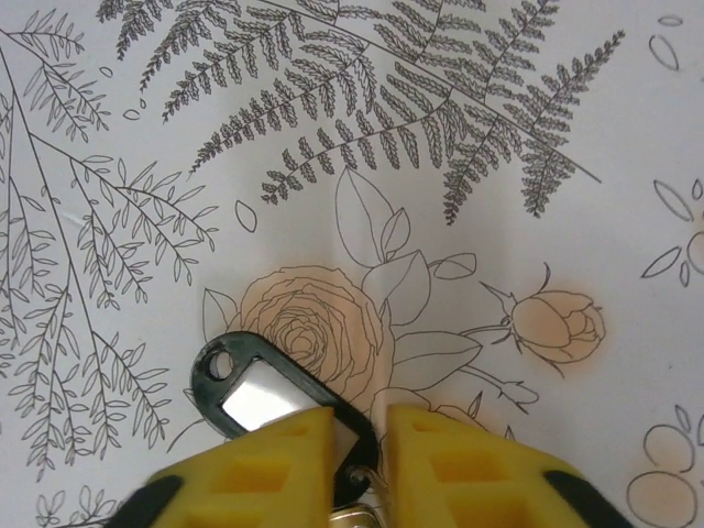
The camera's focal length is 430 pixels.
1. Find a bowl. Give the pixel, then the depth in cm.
I can't tell, because I don't see any bowl.
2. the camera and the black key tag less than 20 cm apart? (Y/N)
Y
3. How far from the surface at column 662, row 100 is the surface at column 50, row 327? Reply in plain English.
roughly 16.1 cm
